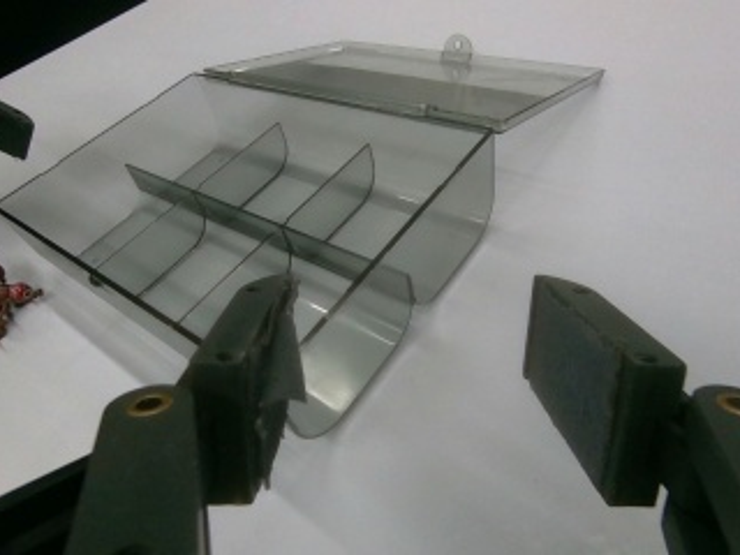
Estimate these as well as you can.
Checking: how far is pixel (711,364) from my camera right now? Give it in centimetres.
Approximately 16.0 cm.
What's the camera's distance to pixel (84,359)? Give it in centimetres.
Maybe 21.1 cm.
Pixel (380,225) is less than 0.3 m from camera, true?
yes
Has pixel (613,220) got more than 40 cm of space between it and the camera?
no
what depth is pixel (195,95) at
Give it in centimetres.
Close to 27.9 cm.
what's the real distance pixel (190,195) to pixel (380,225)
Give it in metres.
I'd say 0.090 m.
